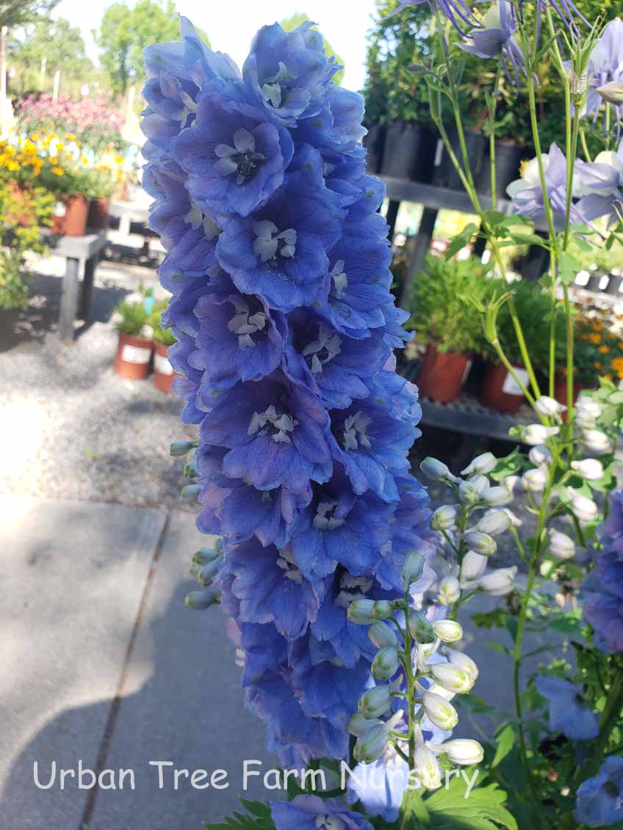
Question: For my lab report, what is the width of the black nursery pot at pixel (445, 161)?
[A] 0.1m
[B] 0.2m
Answer: [B] 0.2m

Question: Width of the terracotta pot at pixel (443, 374) please.
[A] 0.1m
[B] 0.5m
[C] 0.3m
[D] 0.2m
Answer: [D] 0.2m

Question: Please compare the black nursery pot at pixel (445, 161) and the nursery display stand at pixel (72, 276) and say which is nearer to the camera.
[A] the black nursery pot
[B] the nursery display stand
Answer: [A] the black nursery pot

Question: Give me the longest visible dimension of the potted plant at pixel (447, 322).
[A] 0.3m
[B] 0.2m
[C] 0.1m
[D] 0.5m
Answer: [D] 0.5m

Question: the depth at the potted plant at pixel (447, 322)?
[A] 3.7m
[B] 2.2m
Answer: [A] 3.7m

Question: How far away from the viewer does the terracotta pot at pixel (443, 374) sit?
[A] 2.1m
[B] 3.8m
[C] 11.7m
[D] 6.6m
Answer: [B] 3.8m

